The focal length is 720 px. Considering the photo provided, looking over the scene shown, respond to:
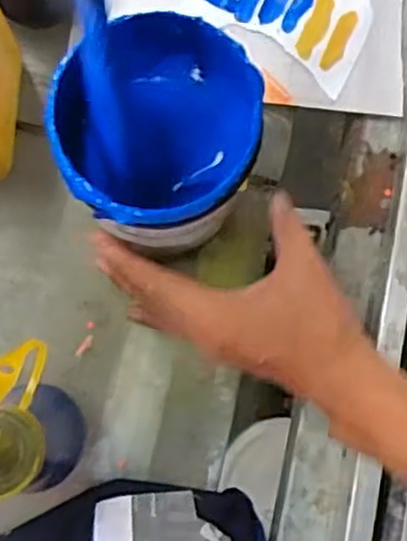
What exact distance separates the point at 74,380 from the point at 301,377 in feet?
0.52

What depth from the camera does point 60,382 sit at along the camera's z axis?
0.49m

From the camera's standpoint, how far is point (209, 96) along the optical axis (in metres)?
0.39

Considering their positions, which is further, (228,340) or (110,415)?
(110,415)

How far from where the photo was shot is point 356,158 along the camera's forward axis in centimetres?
52.0

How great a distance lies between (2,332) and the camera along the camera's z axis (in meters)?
0.49

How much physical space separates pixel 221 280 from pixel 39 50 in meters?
0.22

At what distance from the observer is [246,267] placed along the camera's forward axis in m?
0.51

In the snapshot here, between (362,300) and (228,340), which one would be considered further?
(362,300)

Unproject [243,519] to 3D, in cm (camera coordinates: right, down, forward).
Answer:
(2.5, 15.7, 48.2)

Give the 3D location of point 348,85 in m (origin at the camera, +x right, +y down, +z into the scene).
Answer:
(0.106, -0.135, 0.519)

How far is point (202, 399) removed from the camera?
494 mm

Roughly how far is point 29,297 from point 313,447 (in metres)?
0.21

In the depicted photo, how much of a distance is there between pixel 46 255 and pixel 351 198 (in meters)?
0.22

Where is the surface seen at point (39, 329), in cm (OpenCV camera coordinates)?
(-11.0, 3.9, 49.4)

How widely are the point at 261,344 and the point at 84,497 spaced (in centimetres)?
15.6

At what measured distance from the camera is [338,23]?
0.52m

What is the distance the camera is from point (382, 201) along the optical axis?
518mm

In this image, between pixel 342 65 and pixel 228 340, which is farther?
pixel 342 65

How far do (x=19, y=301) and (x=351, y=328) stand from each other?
0.22m

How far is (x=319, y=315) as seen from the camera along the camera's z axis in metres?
0.42
